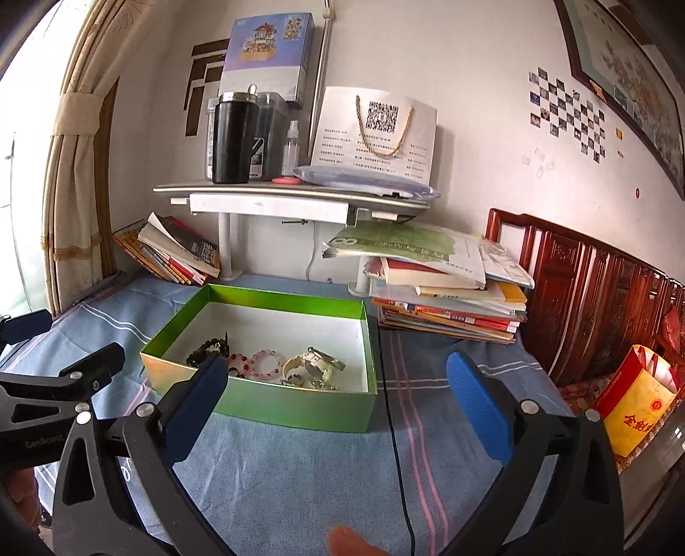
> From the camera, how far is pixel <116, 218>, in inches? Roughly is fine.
about 20 inches
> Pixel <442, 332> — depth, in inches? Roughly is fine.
about 18 inches
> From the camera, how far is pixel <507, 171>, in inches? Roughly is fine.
about 22 inches
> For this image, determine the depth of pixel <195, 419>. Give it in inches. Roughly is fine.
about 3 inches
